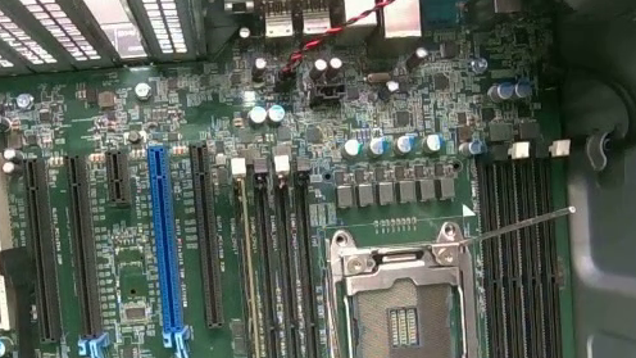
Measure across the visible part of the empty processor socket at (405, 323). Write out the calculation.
Physical span ~ 6.9 cm
Edge pixels: (344, 329), (476, 318)
Span in pixels = sqrt((476 - 344)**2 + (329 - 318)**2) = 132 px
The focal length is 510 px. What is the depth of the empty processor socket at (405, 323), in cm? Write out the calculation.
Distance from the camera = focal length * physical span / span in pixels = 510 * 6.9 / 132 = 26.7 cm
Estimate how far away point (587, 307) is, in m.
0.254
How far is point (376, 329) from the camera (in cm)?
25.6
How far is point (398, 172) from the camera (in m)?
0.255
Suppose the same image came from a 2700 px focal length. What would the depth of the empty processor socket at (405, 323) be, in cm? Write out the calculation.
Distance from the camera = focal length * physical span / span in pixels = 2700 * 6.9 / 132 = 141.1 cm
